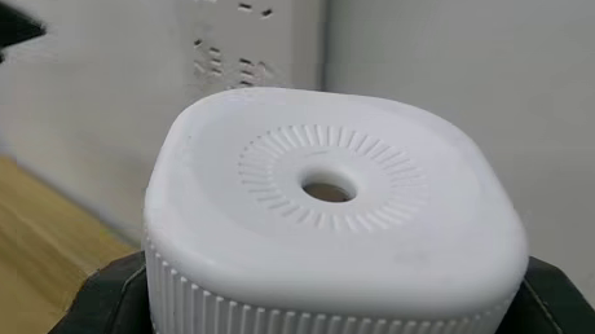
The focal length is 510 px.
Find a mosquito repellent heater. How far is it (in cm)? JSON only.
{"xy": [330, 288], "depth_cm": 6.1}
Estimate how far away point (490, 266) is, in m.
0.066
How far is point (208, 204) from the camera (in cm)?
6.9
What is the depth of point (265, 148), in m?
0.084
